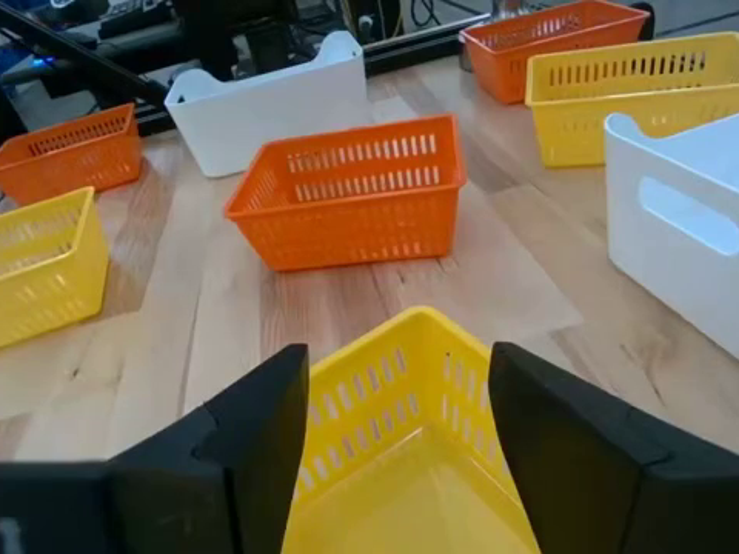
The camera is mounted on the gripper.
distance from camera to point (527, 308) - 28.4 centimetres
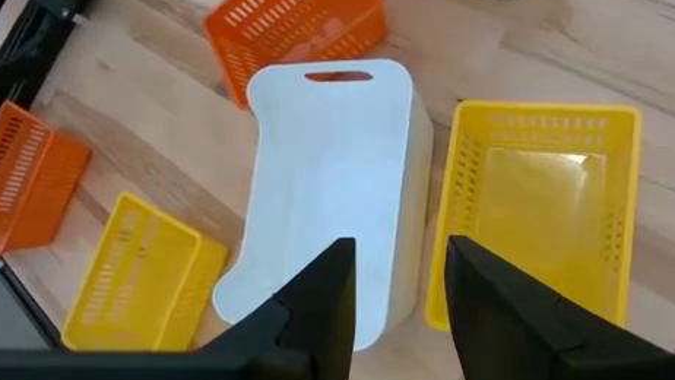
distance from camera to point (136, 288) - 50.1 centimetres
